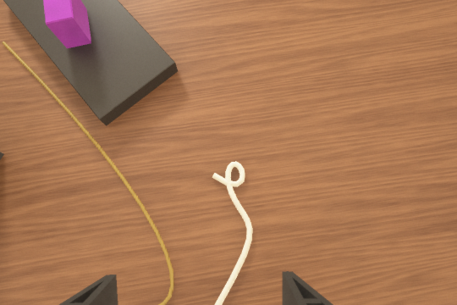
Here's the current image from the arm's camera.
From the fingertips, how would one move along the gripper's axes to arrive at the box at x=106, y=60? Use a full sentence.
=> Along the gripper's own axes, the box at x=106, y=60 is offset from the fingertips by 122 mm left, 123 mm up and 254 mm forward.
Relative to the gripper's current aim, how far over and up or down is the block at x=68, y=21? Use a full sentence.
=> In its own frame, the gripper should go toward the block at x=68, y=21 by 148 mm left and 156 mm up.
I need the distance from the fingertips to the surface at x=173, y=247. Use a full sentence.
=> The surface at x=173, y=247 sits 213 mm from the gripper's fingertips.
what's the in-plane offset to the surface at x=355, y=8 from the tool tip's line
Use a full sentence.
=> To point right at the surface at x=355, y=8, I need to shift 171 mm right and 193 mm up.
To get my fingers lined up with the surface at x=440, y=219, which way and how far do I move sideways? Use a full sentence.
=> The off-center distance of the surface at x=440, y=219 from the gripper centerline is 229 mm right.
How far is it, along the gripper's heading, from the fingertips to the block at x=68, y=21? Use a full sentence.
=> Looking down the gripper's axis, the fingertips are behind the block at x=68, y=21 by 224 mm.
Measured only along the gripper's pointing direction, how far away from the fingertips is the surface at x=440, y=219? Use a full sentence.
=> Along the gripper's pointing direction, the surface at x=440, y=219 lies ahead of the fingertips by 201 mm.
